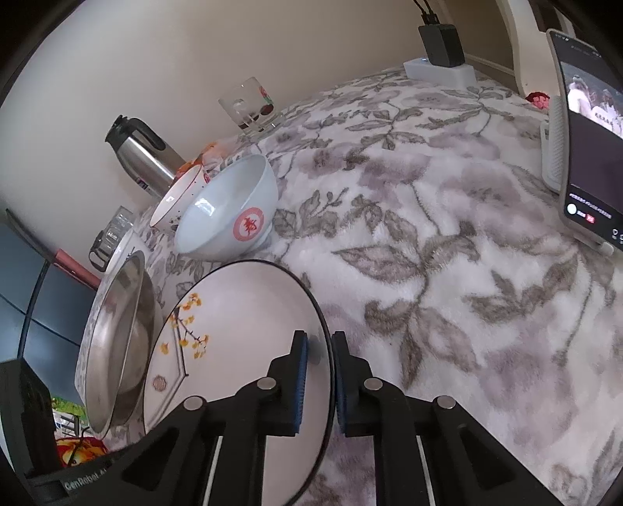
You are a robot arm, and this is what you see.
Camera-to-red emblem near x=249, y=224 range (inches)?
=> 6.6
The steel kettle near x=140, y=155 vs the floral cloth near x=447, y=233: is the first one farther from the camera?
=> Yes.
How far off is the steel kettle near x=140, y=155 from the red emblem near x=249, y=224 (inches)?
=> 19.6
